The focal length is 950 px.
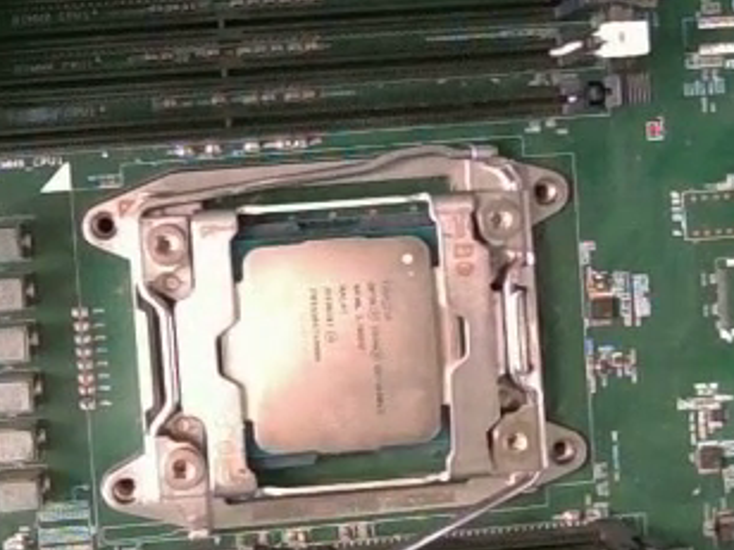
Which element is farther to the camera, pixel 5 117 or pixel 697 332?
pixel 697 332

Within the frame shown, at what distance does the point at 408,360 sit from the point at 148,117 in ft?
0.241

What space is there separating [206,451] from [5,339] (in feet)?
0.154

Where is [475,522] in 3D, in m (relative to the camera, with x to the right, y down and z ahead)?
(0.022, 0.053, 0.209)

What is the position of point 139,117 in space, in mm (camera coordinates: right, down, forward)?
(-47, -33, 191)

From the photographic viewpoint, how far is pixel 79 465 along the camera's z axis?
0.195 metres

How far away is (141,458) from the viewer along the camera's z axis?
196mm

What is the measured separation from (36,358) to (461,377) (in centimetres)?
8.8

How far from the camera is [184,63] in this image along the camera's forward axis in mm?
191

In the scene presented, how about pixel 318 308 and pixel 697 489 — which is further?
pixel 697 489

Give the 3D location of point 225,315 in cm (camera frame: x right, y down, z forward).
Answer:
(-2.9, 0.8, 19.1)

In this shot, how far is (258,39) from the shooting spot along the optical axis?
7.61 inches

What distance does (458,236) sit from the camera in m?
0.198

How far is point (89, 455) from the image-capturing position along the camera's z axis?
0.195 metres

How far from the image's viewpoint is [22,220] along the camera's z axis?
0.189m

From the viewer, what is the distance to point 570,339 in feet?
0.693

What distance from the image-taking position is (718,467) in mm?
219

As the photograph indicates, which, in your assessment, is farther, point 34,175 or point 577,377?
point 577,377

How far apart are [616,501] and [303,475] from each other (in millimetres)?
69

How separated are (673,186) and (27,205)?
0.139 meters

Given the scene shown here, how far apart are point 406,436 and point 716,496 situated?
0.238 ft
